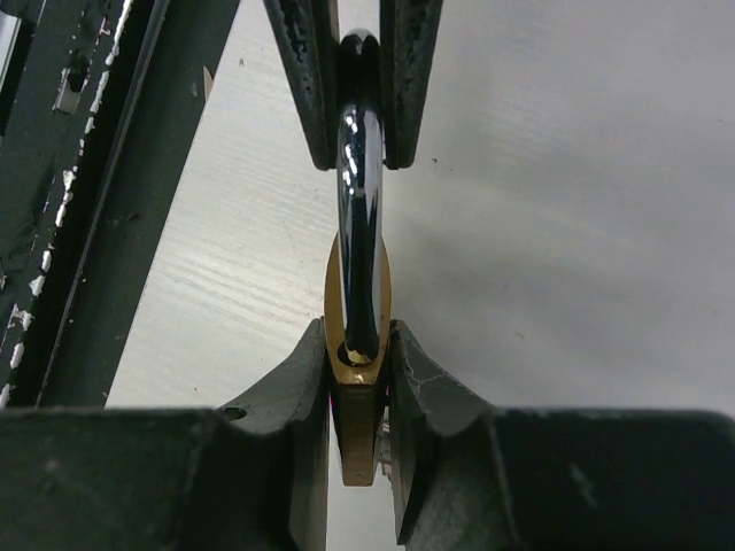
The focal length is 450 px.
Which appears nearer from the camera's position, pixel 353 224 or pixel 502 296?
pixel 353 224

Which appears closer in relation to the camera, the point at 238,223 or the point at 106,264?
the point at 238,223

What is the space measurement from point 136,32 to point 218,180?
77mm

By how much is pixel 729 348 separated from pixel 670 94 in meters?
0.093

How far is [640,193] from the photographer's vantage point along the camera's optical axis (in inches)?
6.32

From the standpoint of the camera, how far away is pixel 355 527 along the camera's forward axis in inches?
7.12

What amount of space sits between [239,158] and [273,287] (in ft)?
0.179

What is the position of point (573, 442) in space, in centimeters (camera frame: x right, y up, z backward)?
(1.5, -1.2, -3.3)

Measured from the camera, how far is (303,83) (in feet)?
0.232

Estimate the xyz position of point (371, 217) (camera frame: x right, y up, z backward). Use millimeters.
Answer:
(1, 11, -81)

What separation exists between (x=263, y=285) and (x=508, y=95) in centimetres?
12.0

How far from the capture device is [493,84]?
0.548 ft

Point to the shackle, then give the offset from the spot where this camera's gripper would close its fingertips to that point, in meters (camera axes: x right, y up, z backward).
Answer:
[357, 171], offset (0.000, 0.035, 0.072)

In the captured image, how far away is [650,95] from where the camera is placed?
159 mm

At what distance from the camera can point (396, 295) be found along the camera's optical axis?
175mm

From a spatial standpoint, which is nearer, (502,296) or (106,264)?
(502,296)

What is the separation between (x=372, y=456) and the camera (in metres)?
0.116

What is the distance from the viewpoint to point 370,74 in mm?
78
